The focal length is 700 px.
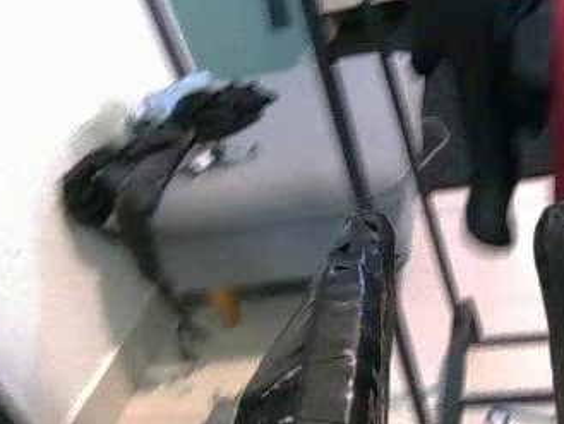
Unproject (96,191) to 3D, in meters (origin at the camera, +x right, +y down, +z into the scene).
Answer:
(-0.297, -0.037, 1.196)

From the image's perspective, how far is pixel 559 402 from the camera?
0.08m

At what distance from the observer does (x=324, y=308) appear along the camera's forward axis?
81 mm

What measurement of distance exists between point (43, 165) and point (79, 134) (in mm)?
103

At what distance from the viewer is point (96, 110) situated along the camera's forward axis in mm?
1304

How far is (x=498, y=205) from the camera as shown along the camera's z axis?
0.56m

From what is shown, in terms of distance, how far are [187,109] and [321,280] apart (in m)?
1.25

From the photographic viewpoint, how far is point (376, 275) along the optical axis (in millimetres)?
87

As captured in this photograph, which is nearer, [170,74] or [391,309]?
[391,309]

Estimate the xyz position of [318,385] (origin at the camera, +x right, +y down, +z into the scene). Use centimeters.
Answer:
(0.4, 1.7, 7.1)

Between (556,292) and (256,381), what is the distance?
0.126 ft

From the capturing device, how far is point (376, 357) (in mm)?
77

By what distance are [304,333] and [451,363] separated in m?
0.96

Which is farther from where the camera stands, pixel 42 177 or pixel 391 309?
pixel 42 177

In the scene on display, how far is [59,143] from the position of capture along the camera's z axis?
121.5 centimetres

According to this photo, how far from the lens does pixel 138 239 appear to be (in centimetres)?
116.1

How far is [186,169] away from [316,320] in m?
1.14

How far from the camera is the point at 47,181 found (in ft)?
3.89

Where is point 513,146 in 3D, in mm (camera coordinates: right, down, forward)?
(196, -56, 570)

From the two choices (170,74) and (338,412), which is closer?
(338,412)
